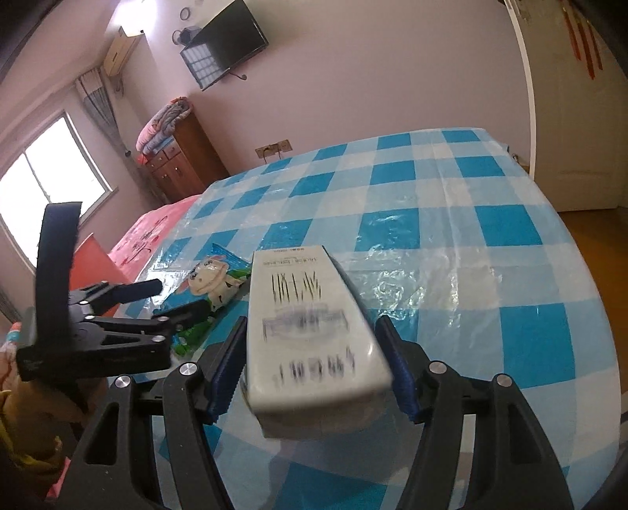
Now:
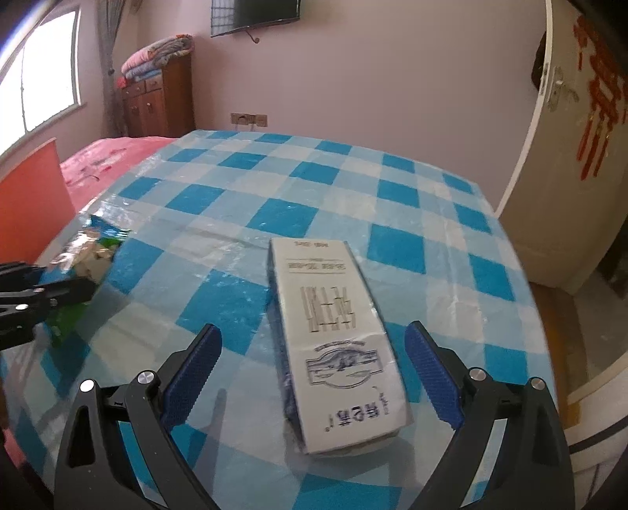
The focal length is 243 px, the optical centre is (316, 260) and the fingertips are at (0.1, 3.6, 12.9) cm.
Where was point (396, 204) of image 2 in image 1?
[389, 185]
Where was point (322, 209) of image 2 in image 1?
[315, 218]
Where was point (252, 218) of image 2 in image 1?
[259, 246]
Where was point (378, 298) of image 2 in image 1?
[366, 288]
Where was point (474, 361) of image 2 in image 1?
[484, 331]
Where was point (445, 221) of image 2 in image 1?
[445, 182]
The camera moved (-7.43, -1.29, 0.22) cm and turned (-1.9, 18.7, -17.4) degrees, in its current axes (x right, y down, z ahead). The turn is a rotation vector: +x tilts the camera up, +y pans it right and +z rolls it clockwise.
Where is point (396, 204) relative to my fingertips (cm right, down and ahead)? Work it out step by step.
Same point in image 1: (389, 185)
Lens distortion: small
With the camera's turn undone = (389, 185) rotated by (1.9, -18.7, 17.4) degrees = (328, 193)
Disparity in x = 328 - 396 = -68 px
Pixels from centre = 328 - 316 = 12 px
Depth = (focal length · move right - pixels from centre · move ahead) / disparity = (243 · (-7.43) - 12 · 0.22) / (-68) = (-1805.49 - 2.64) / (-68) = -1808.13 / (-68) = 26.6 cm
Right of the camera ≈ 9.2 cm
Down from the camera ≈ -6.5 cm
Offset = (right, down, depth) - fingertips = (9.2, -6.5, 26.6) - (0.1, 3.6, 12.9) = (9.1, -10.1, 13.7) cm
Would the fingertips close on that exact spot? no
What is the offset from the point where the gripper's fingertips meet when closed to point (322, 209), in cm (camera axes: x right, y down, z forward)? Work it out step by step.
Same point in image 1: (315, 218)
Lens distortion: small
With the camera's turn undone = (315, 218) rotated by (1.9, -18.7, 17.4) degrees = (249, 197)
Disparity in x = 249 - 322 = -73 px
Pixels from centre = 249 - 316 = -67 px
Depth = (focal length · move right - pixels from centre · move ahead) / disparity = (243 · (-7.43) - (-67) · 0.22) / (-73) = (-1805.49 - (-14.74)) / (-73) = -1790.75 / (-73) = 24.5 cm
Right of the camera = (x - centre x) · depth / focal length = (322 - 316) · 24.5 / 243 = 0.6 cm
Down from the camera = (y - centre y) · depth / focal length = (209 - 260) · 24.5 / 243 = -5.1 cm
Offset = (right, down, depth) - fingertips = (0.6, -5.1, 24.5) - (0.1, 3.6, 12.9) = (0.5, -8.7, 11.6) cm
Would the fingertips close on that exact spot? no
